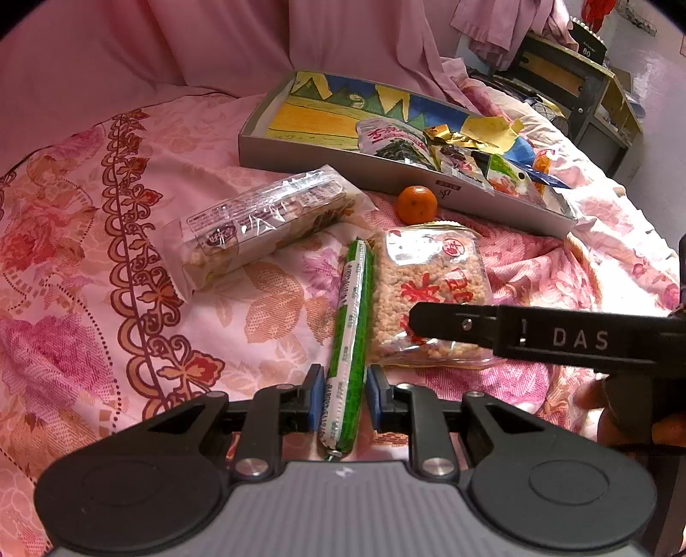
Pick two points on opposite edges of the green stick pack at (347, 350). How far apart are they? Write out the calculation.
True span ≈ 1.7 cm
Endpoints: (332, 348), (366, 353)
Span in pixels = √((366 − 332)² + (353 − 348)²) = 34 px
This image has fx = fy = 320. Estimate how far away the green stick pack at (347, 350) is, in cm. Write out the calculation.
Distance from the camera = focal length × true span ÷ span in pixels = 320 × 1.7 ÷ 34 = 16.0 cm
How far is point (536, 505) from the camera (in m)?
0.04
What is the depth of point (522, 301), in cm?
22.6
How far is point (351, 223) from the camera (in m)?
0.23
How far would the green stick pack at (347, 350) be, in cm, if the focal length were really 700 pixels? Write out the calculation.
Distance from the camera = focal length × true span ÷ span in pixels = 700 × 1.7 ÷ 34 = 35.0 cm
